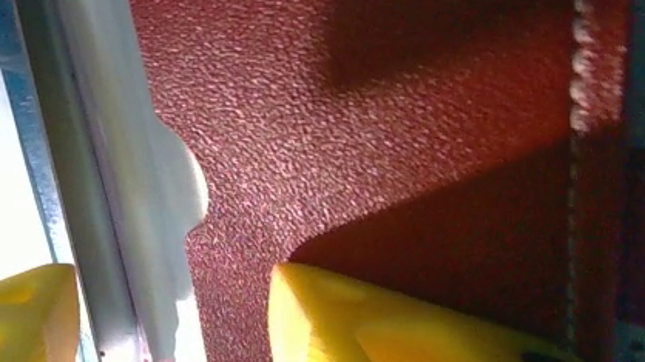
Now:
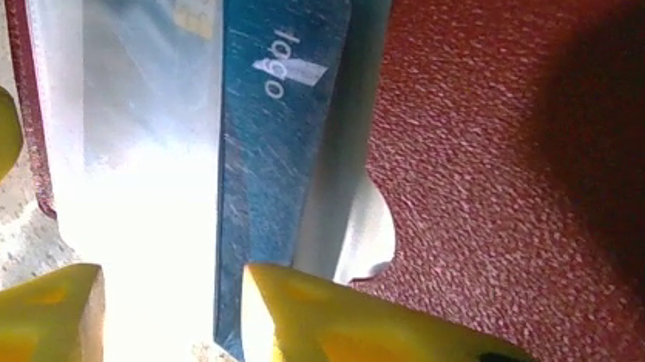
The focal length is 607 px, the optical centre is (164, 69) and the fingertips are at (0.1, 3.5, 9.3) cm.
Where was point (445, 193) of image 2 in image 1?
[221, 108]
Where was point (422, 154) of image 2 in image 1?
[191, 79]
